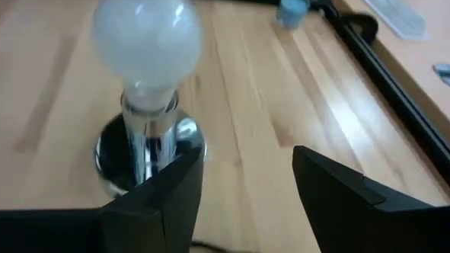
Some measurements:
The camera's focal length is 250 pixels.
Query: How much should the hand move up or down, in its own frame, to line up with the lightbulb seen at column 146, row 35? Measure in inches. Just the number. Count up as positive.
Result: 1.9
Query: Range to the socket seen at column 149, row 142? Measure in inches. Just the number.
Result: 7.6
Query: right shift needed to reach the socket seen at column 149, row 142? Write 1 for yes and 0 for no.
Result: 0
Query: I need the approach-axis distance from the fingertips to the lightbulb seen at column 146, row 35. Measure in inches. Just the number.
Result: 1.2
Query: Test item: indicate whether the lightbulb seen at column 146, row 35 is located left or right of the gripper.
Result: left
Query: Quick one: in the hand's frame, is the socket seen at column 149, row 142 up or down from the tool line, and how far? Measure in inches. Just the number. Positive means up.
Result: -1.3
